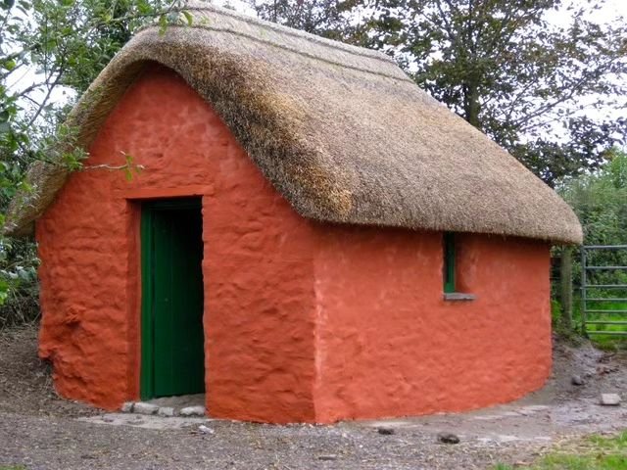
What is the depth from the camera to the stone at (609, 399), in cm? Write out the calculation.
Edges: (599, 399), (621, 399)
True size across the view ≈ 24.2 cm
Apparent size = 621 - 599 = 22 px
Focal length ≈ 900 px
Depth = focal length × true size / apparent size = 900 × 24.2 / 22 = 990.0 cm
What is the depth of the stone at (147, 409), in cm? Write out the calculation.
Edges: (133, 406), (158, 410)
True size across the view ≈ 25.0 cm
Apparent size = √((158 - 133)² + (410 - 406)²) = 25 px
Depth = focal length × true size / apparent size = 900 × 25.0 / 25 = 900.0 cm
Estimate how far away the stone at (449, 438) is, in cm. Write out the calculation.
Edges: (438, 438), (460, 439)
True size across the view ≈ 17.4 cm
Apparent size = √((460 - 438)² + (439 - 438)²) = 22 px
Depth = focal length × true size / apparent size = 900 × 17.4 / 22 = 711.8 cm
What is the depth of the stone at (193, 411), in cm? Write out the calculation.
Edges: (179, 411), (205, 411)
True size across the view ≈ 24.8 cm
Apparent size = 205 - 179 = 26 px
Depth = focal length × true size / apparent size = 900 × 24.8 / 26 = 858.5 cm
